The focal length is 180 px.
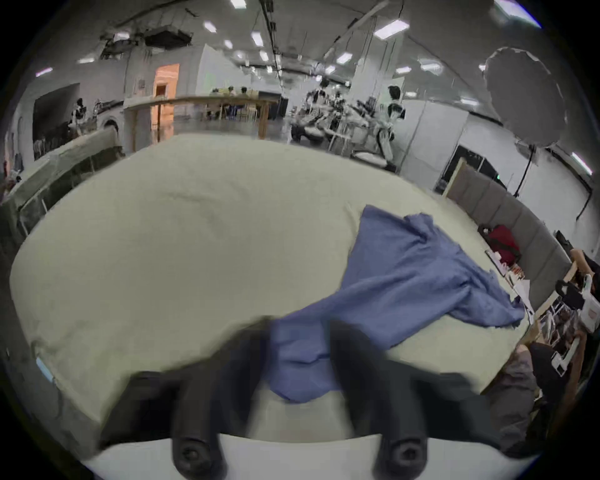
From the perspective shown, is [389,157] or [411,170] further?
[411,170]

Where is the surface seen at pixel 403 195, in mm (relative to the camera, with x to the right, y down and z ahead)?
(447, -193, 671)

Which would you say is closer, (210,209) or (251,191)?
(210,209)

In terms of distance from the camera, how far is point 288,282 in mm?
213

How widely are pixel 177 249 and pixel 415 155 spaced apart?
12.115 feet

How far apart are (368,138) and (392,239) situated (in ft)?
15.26

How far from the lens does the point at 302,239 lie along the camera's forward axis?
280 mm

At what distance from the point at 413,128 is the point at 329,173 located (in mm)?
3460

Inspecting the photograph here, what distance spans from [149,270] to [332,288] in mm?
238

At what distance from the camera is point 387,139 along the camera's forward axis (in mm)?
2145

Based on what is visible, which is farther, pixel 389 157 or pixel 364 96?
pixel 364 96

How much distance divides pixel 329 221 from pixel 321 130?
3745mm

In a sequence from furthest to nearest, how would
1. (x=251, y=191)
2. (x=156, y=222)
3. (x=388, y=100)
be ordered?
(x=388, y=100), (x=251, y=191), (x=156, y=222)

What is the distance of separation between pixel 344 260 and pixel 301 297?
0.10 metres

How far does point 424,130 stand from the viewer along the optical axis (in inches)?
90.14

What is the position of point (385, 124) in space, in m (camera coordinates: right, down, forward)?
(1.142, -1.556, 1.884)

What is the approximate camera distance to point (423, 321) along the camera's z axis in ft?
0.62

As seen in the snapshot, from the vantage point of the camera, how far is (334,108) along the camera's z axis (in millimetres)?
2923

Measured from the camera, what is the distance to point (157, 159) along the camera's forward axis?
448mm

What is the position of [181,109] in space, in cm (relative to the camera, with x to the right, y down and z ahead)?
(-427.1, -471.1, 424.4)

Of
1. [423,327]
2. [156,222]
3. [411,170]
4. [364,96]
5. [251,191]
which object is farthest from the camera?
[364,96]

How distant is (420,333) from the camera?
18.7cm

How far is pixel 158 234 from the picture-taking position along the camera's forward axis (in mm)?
216
